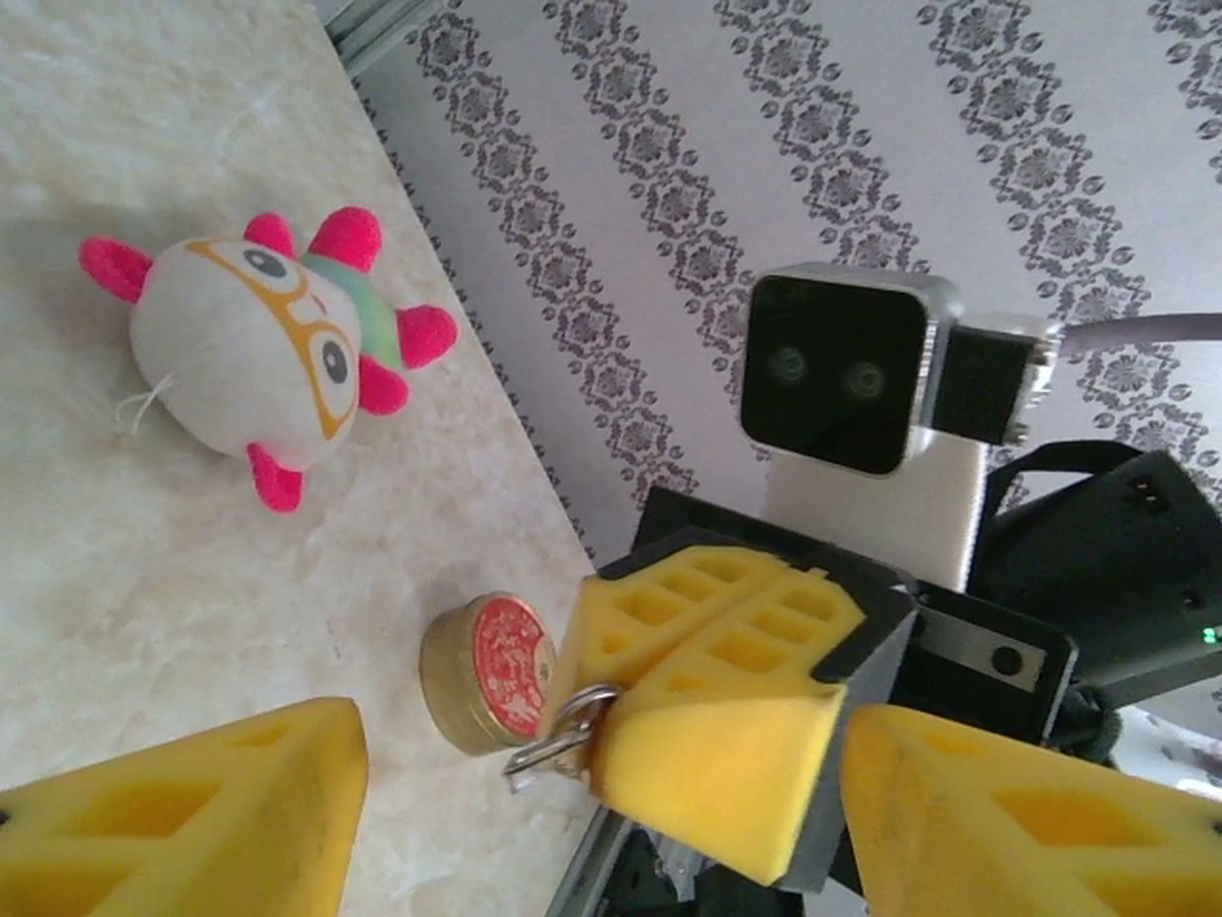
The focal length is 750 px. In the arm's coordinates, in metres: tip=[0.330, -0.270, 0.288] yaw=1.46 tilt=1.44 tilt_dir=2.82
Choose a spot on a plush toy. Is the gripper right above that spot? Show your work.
Plush toy: pixel (249, 363)
Where the gripper would land: left of the image
Gap right in the image ≈ -0.005 m (measured in the arm's xy plane; from this camera angle, the point appears right of the landing spot)
Gap up in the image ≈ 0.240 m
Image right, in the arm's axes = (cos(yaw), sin(yaw)) = (cos(1.46), sin(1.46)) = (0.111, 0.994)
Image up, in the arm's axes = (-sin(yaw), cos(yaw)) = (-0.994, 0.111)
Move = gap right × image right + gap up × image up = -0.005 × (0.111, 0.994) + 0.240 × (-0.994, 0.111) = (-0.239, 0.022) m
Goal = tip + move = (0.330, -0.270) + (-0.239, 0.022) = (0.091, -0.248) m
Length of the move = √((-0.239)² + 0.022²) = 0.240 m
Lined up (within 0.02 m)? 0.240 ≥ 0.02, so no
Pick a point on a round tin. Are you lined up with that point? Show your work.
Round tin: pixel (489, 669)
Where the gripper would land: left of the image
Gap right in the image ≈ 0.218 m
Gap up in the image ≈ 0.218 m
Image right, in the arm's axes = (cos(yaw), sin(yaw)) = (cos(1.46), sin(1.46)) = (0.111, 0.994)
Image up, in the arm's axes = (-sin(yaw), cos(yaw)) = (-0.994, 0.111)
Move = gap right × image right + gap up × image up = 0.218 × (0.111, 0.994) + 0.218 × (-0.994, 0.111) = (-0.192, 0.241) m
Goal = tip + move = (0.330, -0.270) + (-0.192, 0.241) = (0.138, -0.029) m
Length of the move = √((-0.192)² + 0.241²) = 0.308 m
Lined up (within 0.02 m)? 0.308 ≥ 0.02, so no
